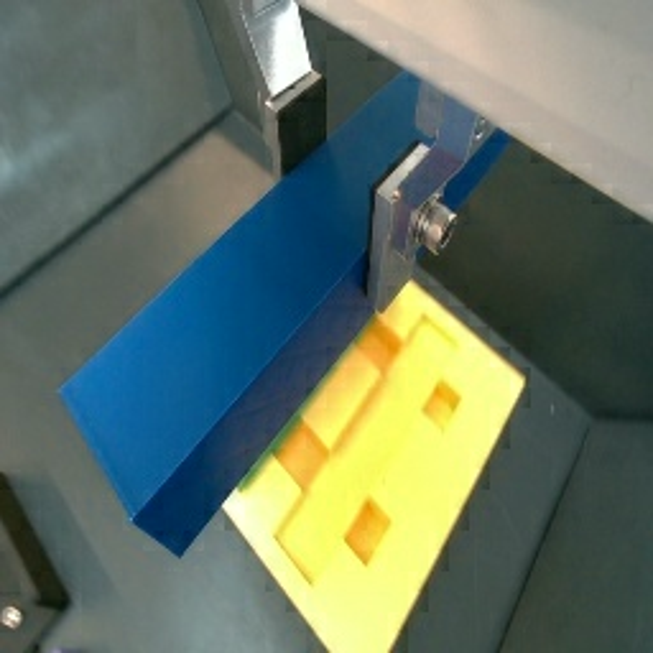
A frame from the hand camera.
Which sits further from the lens, the spot at [394, 105] or the spot at [286, 626]?
Answer:
The spot at [286, 626].
Between the spot at [513, 516] and the spot at [108, 452], what's the distance in meters?
Answer:
0.352 metres.
Estimate the camera's range to the spot at [192, 345]. (in meters)
Answer:
0.117 metres.
How far from the camera would you say the spot at [42, 215] is in meters?
Answer:
0.455 metres.
Is the spot at [108, 452] set back farther from the camera than the spot at [105, 67]? Reply YES or NO.
Answer:
NO.
So how far away from us is the spot at [513, 516] in this picture in meters?
Answer:
0.351 metres.
